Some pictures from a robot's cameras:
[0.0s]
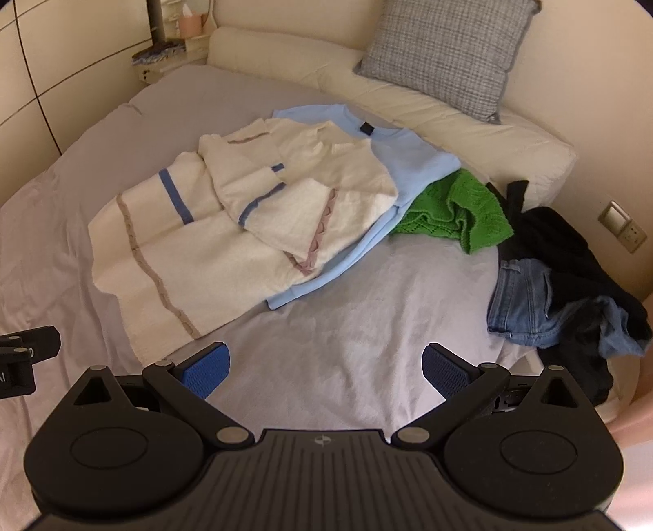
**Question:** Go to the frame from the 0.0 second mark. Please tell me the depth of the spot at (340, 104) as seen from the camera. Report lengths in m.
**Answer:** 0.74

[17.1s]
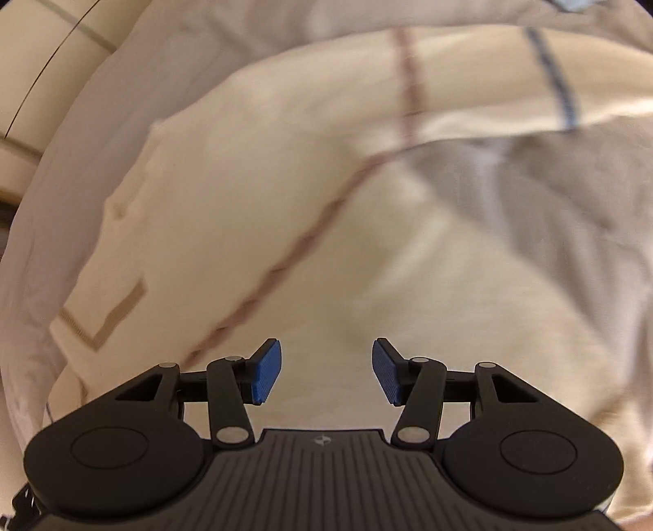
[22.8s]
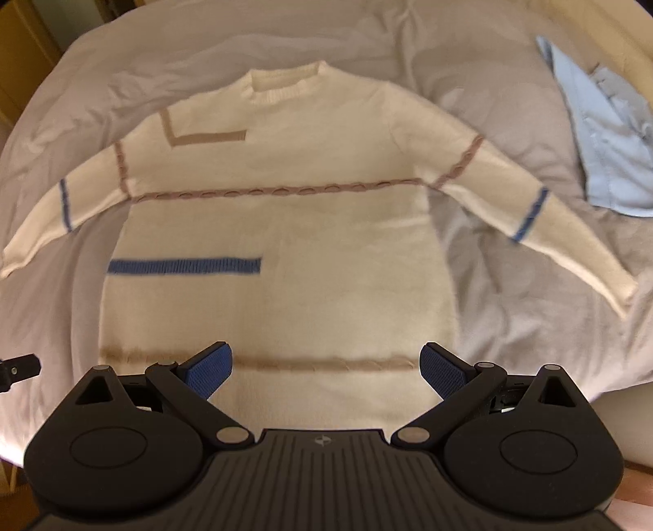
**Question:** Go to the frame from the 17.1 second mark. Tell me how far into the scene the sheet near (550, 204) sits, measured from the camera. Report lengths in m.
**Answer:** 0.16

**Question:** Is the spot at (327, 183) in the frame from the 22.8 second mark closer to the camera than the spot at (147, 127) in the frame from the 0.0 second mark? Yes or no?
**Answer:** Yes

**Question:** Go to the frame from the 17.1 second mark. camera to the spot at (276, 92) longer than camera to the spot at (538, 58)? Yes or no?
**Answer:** Yes

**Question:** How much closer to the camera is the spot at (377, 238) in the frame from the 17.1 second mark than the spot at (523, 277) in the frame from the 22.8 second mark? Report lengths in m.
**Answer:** 0.14

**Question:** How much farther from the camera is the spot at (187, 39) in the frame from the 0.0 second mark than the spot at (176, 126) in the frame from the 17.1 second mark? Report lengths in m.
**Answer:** 0.87

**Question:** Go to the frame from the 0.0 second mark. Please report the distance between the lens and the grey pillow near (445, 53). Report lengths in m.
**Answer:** 0.55

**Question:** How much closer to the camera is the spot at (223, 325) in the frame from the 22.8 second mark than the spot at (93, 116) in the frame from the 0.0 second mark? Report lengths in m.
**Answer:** 1.04

